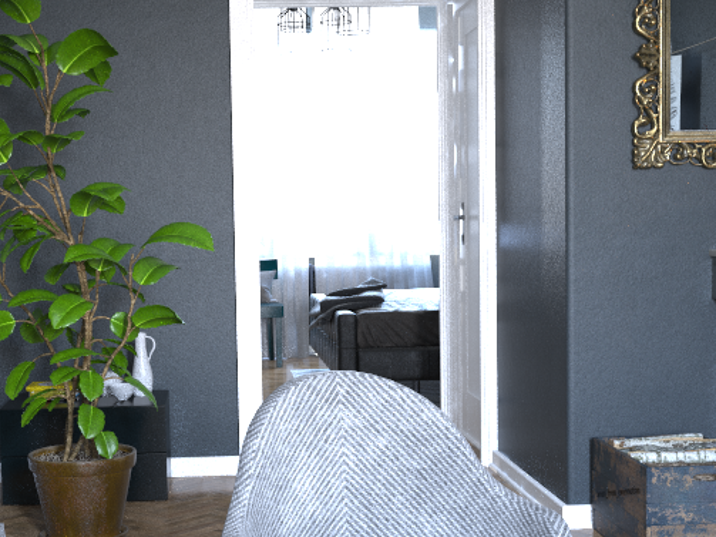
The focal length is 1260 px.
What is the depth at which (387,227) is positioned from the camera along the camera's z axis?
10070mm

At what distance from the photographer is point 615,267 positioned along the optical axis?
14.7 ft

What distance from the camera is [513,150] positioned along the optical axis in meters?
5.22

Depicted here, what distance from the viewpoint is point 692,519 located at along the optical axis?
3940 mm

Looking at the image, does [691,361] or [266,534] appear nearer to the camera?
[266,534]

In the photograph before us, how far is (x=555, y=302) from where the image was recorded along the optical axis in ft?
15.2

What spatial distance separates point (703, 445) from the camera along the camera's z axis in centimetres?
419

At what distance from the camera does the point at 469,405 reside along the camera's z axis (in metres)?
6.30

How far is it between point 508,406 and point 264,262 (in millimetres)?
4809

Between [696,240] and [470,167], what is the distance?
1.85 meters

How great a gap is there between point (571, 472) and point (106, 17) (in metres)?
2.70

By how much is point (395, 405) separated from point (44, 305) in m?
3.27

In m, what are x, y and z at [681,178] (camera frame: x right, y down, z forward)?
(1.12, -0.31, 4.50)

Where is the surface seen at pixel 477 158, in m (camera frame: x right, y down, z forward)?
(0.56, -0.52, 6.05)

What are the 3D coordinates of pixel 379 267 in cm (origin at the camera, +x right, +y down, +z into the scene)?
(17, -1, 1011)

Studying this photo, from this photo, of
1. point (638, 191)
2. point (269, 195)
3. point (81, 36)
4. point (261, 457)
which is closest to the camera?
point (261, 457)

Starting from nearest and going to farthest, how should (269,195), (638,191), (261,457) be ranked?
(261,457)
(638,191)
(269,195)

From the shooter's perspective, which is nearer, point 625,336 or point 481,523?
point 481,523

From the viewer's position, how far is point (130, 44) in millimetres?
5377

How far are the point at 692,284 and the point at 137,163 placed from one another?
2351mm

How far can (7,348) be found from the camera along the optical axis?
5.36 metres

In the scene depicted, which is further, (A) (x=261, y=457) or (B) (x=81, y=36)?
(B) (x=81, y=36)

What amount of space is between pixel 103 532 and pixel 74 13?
2283mm
